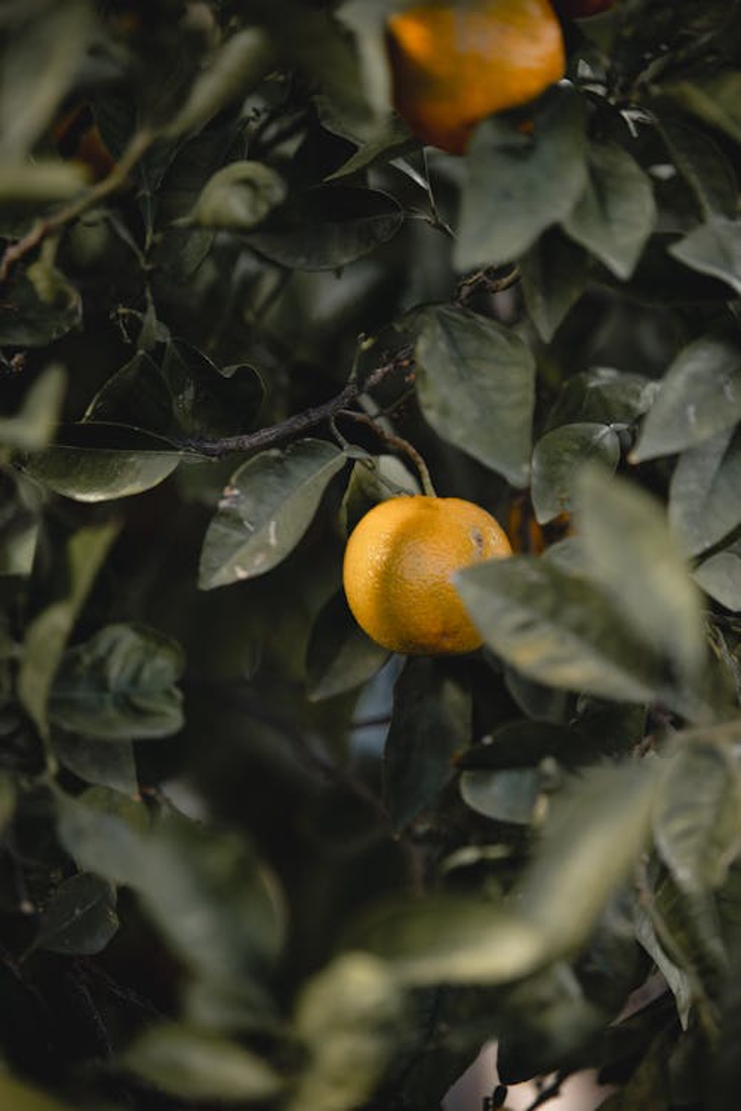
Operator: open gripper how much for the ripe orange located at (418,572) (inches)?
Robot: My estimate is 2.6 inches.
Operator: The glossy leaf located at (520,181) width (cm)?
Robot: My estimate is 4.3 centimetres.
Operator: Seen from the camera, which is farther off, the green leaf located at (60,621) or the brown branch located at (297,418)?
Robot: The brown branch, it's more distant.
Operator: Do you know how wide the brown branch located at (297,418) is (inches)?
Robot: Something like 0.3 inches.
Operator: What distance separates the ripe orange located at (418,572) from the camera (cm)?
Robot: The depth is 70.7 centimetres.
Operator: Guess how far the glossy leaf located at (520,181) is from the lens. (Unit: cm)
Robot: Close to 62.6 centimetres.
